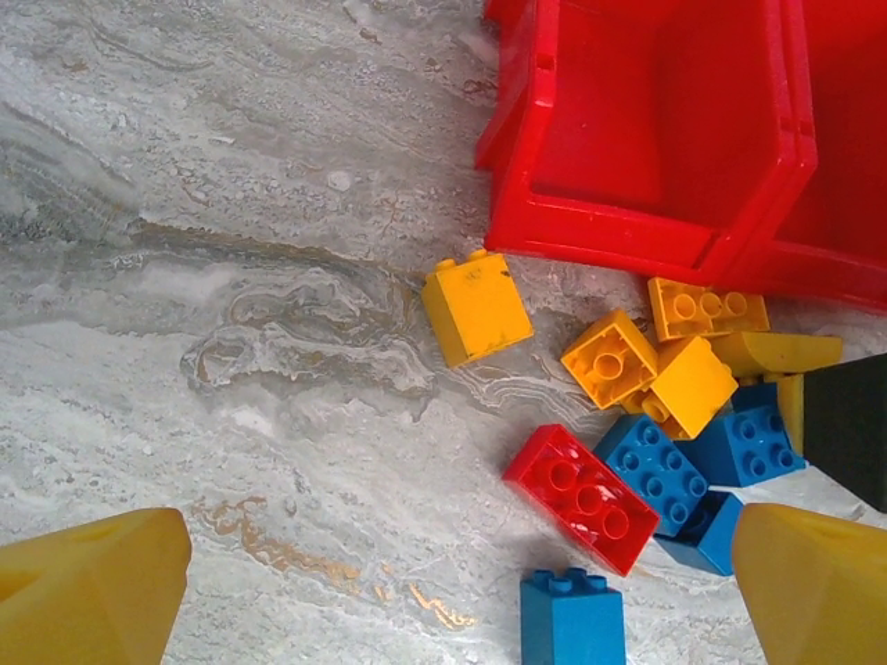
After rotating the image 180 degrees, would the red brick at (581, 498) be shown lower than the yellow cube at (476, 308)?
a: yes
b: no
b: no
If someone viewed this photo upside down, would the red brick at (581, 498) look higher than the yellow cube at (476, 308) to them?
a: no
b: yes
b: yes
